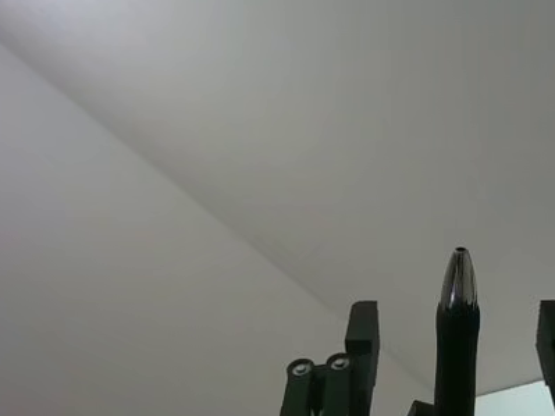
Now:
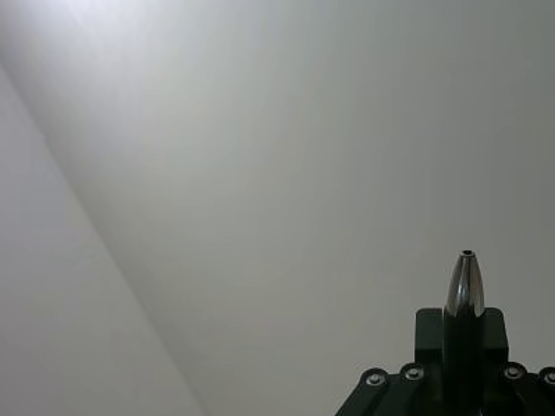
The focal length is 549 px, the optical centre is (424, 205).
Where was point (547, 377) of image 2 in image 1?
on the gripper
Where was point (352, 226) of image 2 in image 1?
[361, 24]
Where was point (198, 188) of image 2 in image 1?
[203, 67]
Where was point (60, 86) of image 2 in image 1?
[42, 25]
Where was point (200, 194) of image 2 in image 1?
[208, 72]
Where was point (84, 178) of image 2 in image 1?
[112, 115]
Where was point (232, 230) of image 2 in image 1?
[254, 96]
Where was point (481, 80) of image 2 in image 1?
out of view
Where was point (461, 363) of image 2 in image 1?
moved
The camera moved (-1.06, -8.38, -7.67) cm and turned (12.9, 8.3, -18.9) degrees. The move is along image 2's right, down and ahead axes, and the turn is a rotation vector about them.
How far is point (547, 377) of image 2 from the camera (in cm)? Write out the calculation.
Match in image 1: it moves with the camera, so can't triangulate
Depth by eye ≈ 14.7 cm
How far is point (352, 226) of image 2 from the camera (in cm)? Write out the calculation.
Match in image 1: (361, 24)
Lens distortion: small
Corrected for the turn = (361, 24) rotated by (-12.9, -8.3, 18.9) degrees = (326, 127)
Parallax in y = 127 - 226 = -99 px
Pixels from centre = 127 - 205 = -78 px
Depth = (focal length · move down - pixels from centre · move ahead) / parallax = (549 · (-8.38) - (-78) · (-7.67)) / (-99) = (-4600.62 - 598.26) / (-99) = -5198.88 / (-99) = 52.5 cm
